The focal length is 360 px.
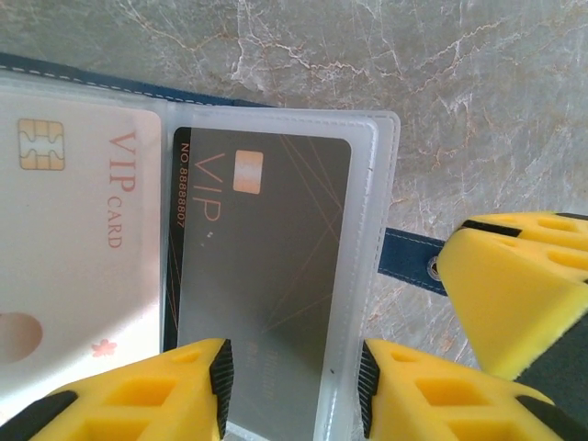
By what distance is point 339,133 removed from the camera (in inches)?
3.28

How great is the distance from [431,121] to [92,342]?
183 millimetres

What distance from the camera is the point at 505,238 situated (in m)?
0.10

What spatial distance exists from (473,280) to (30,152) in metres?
0.12

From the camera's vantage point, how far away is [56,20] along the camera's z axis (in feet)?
0.29

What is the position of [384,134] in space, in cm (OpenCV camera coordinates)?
(2.1, -1.9, 8.1)

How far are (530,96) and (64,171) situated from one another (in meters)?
0.30

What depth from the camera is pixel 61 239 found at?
8.9 cm

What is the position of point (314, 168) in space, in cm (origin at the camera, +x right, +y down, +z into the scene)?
(0.6, -1.3, 8.6)

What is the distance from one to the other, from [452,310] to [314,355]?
190 millimetres

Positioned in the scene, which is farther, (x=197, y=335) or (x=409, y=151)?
(x=409, y=151)

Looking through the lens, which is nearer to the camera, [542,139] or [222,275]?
[222,275]

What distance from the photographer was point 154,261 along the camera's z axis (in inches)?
4.15

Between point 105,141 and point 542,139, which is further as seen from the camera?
point 542,139

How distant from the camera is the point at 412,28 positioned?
0.17m

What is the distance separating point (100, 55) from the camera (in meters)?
0.10

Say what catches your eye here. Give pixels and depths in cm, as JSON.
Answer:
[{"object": "white plastic credit card", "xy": [73, 248], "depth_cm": 9.1}, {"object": "dark grey plastic credit card", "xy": [262, 266], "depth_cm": 9.7}]

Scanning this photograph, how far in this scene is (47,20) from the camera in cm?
8.8
